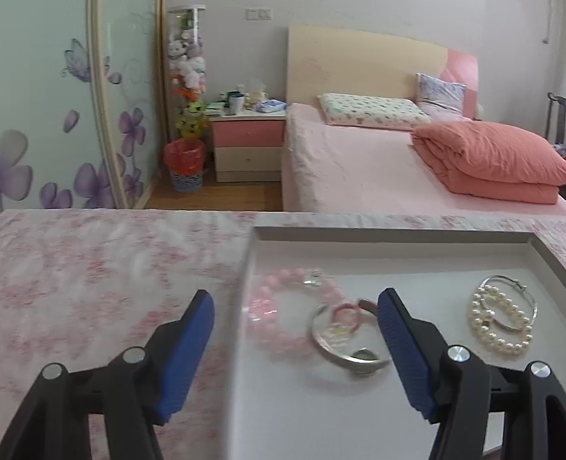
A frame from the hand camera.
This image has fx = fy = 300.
The distance from the camera to the bed @ (372, 173) is 116 centimeters.
The distance between the lens and the point at (196, 140) is 190 centimeters.
In this photo, of the point at (328, 186) and the point at (309, 124), the one closer to the camera is the point at (328, 186).
The white tray @ (247, 293) is at a depth of 23 centimeters.
A string stretched from the bed @ (372, 173) to the point at (196, 140) would measure 124 centimeters.
Measured from the camera, the point at (496, 76) is 185 centimeters away.
The point at (525, 240) lies at roughly 28 centimeters from the camera.
The point at (179, 147) has a depth from the camera of 185 centimeters.
